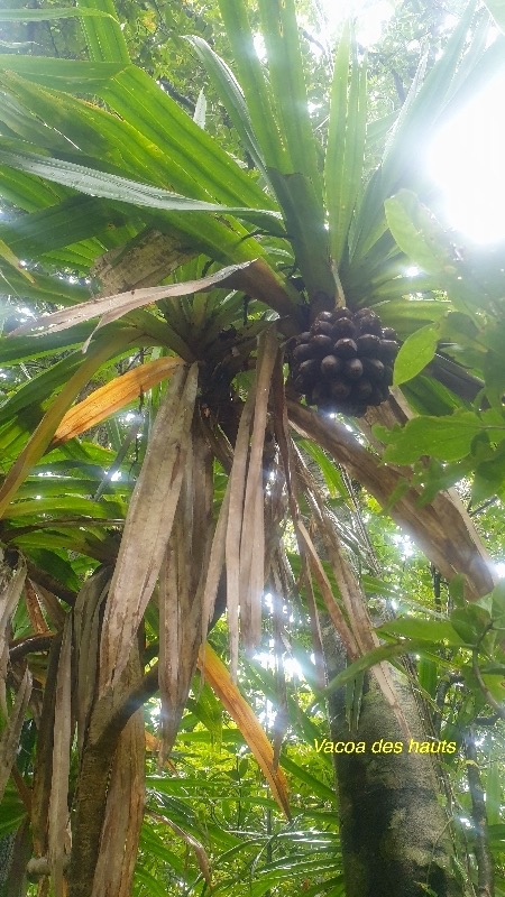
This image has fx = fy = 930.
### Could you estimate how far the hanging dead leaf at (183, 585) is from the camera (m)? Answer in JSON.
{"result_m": 1.31}

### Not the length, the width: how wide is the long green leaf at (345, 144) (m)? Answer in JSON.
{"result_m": 0.05}

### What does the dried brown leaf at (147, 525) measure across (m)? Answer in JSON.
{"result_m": 0.06}

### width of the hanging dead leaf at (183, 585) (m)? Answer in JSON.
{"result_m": 0.06}

